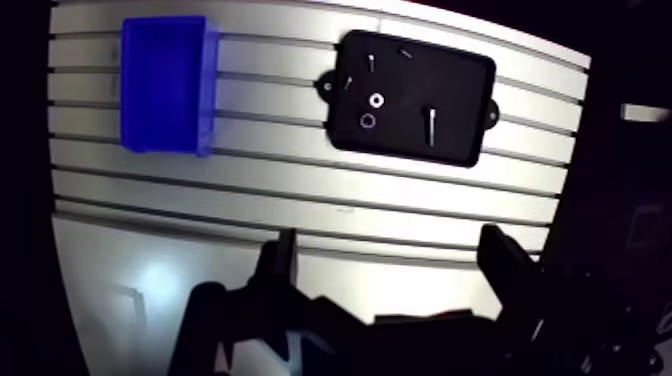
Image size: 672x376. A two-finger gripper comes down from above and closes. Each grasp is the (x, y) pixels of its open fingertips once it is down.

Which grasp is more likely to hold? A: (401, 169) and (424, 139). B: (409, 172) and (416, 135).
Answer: B

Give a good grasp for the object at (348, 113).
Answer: [[397, 160], [413, 96]]

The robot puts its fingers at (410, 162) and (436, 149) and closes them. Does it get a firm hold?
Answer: No

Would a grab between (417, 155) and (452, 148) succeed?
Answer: No

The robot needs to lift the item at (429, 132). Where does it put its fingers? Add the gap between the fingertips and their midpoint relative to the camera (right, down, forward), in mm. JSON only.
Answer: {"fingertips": [[415, 128], [442, 126]], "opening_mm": 36, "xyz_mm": [139, -84, 478]}

